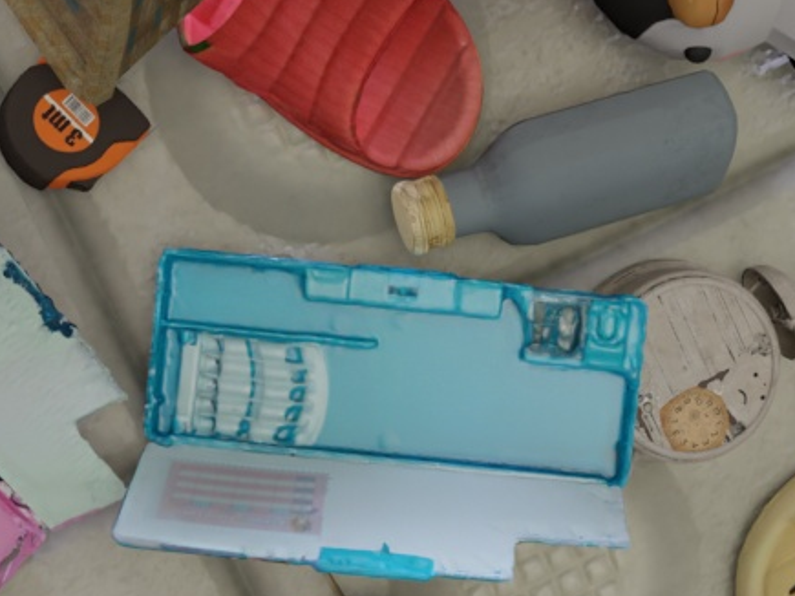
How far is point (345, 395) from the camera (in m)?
0.725
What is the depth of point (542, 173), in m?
0.776
